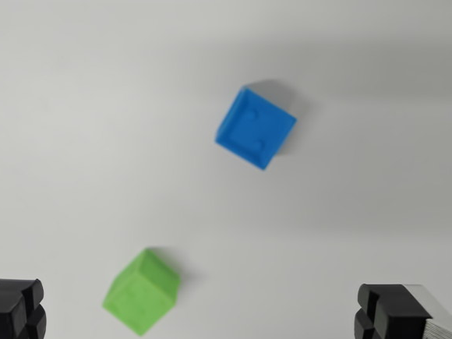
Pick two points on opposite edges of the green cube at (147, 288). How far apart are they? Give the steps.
True size: about 7.6 cm
Edges: (118, 319), (169, 266)
Size in the image = sqrt((169 - 118)^2 + (319 - 266)^2) = 74 px
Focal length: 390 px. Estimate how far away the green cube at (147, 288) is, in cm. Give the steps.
Depth = focal length * true size / size in the image = 390 * 7.6 / 74 = 40.1 cm
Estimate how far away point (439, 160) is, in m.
0.406
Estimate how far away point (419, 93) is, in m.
0.388
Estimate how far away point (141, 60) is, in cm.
38.6
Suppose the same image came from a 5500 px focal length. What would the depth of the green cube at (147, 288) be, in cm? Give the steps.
Depth = focal length * true size / size in the image = 5500 * 7.6 / 74 = 564.9 cm
